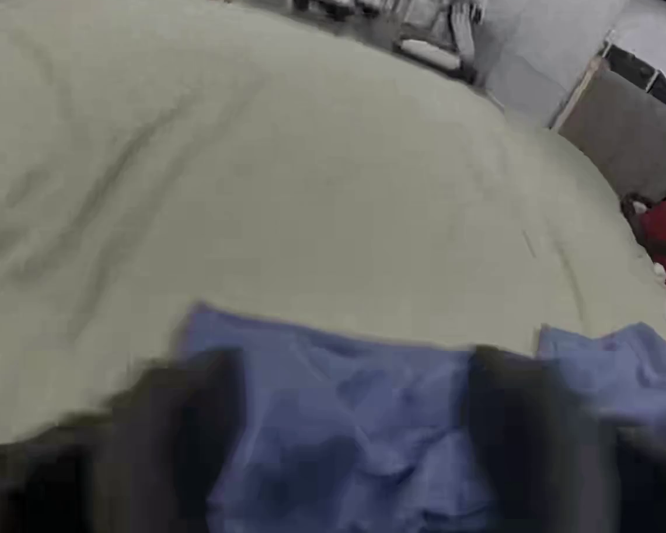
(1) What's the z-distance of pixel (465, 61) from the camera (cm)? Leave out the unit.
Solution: 205.3
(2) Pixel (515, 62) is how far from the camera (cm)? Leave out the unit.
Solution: 238.4
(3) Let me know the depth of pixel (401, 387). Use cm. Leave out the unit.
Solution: 19.5
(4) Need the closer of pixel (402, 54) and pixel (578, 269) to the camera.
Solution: pixel (578, 269)
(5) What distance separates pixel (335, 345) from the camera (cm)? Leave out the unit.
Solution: 19.9
